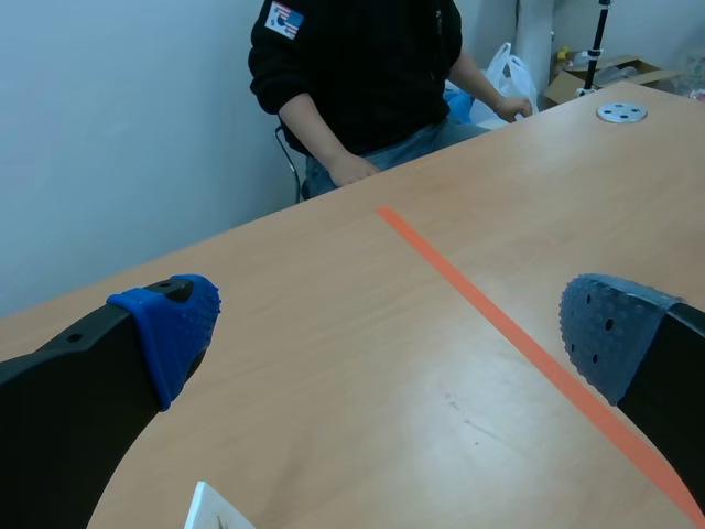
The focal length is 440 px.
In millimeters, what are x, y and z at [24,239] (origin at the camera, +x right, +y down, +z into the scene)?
(-633, -66, 818)

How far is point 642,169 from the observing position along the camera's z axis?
23.91 inches

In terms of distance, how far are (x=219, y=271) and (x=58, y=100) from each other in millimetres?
503

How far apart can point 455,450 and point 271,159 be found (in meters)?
0.917

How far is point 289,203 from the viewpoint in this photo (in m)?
1.199

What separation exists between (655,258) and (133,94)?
2.988 feet

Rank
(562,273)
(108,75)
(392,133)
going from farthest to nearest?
(392,133)
(108,75)
(562,273)

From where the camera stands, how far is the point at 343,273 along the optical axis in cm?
53.5

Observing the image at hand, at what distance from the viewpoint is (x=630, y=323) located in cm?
8.6

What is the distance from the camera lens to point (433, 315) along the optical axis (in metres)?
0.463

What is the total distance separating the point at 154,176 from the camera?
93.0 cm

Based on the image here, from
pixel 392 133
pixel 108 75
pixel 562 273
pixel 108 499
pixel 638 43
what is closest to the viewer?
pixel 108 499

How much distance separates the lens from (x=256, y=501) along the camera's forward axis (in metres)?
0.344

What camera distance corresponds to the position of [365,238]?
1.907 feet

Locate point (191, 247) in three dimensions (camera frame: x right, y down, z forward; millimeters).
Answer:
(-239, -38, 625)

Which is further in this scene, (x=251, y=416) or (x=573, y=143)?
(x=573, y=143)

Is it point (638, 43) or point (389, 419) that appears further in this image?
point (638, 43)

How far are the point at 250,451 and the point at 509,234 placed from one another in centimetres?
39.0

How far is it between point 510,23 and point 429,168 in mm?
2083

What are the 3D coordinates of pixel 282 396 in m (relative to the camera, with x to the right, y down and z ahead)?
(-0.071, 0.117, 0.415)

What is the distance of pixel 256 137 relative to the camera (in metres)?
1.046

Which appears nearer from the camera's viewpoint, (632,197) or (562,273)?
(562,273)

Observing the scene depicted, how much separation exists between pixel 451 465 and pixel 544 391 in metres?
0.108
